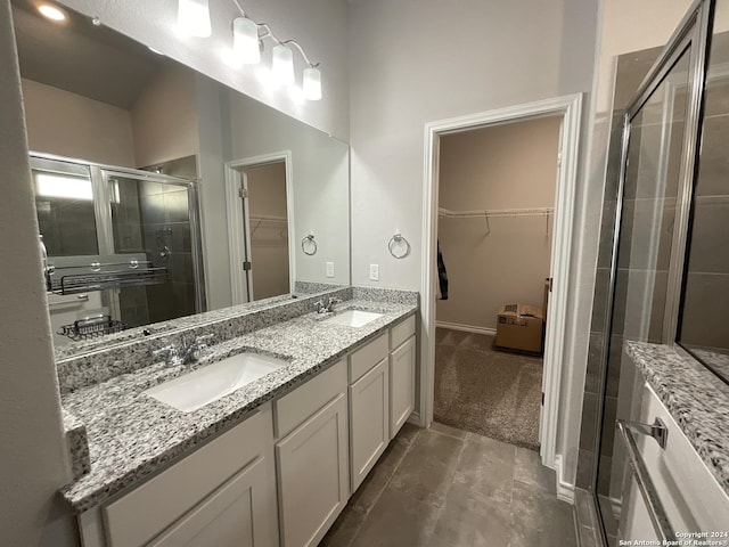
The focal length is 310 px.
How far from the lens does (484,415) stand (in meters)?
2.33

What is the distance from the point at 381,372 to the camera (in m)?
1.74

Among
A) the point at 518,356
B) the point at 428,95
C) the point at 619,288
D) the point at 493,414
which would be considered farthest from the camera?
the point at 518,356

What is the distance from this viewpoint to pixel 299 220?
2.11m

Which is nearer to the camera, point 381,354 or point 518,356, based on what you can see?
point 381,354

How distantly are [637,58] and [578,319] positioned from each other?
1215 millimetres

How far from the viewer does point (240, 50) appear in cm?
139

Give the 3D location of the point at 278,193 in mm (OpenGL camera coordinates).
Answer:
(-543, 507, -1956)

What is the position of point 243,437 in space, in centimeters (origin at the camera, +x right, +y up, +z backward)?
(-36, -48, -92)

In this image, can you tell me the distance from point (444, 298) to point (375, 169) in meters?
1.39

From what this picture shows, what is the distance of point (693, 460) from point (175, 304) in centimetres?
169

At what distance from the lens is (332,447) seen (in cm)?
135

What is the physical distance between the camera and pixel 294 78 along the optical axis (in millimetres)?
1771

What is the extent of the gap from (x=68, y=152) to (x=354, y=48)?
1.88 metres

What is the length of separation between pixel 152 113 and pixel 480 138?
358cm

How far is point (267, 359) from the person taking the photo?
1.33 m

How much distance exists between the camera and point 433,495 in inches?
65.3

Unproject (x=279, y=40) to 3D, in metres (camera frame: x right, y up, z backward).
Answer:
(-0.46, 1.26, -1.68)

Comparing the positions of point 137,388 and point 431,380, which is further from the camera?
point 431,380

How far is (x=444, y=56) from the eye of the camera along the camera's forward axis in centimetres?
191

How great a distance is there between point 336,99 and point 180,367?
6.20 ft

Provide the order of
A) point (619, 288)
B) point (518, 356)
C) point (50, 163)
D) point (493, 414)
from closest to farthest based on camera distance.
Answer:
point (50, 163), point (619, 288), point (493, 414), point (518, 356)

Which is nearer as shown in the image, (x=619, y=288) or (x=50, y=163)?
(x=50, y=163)
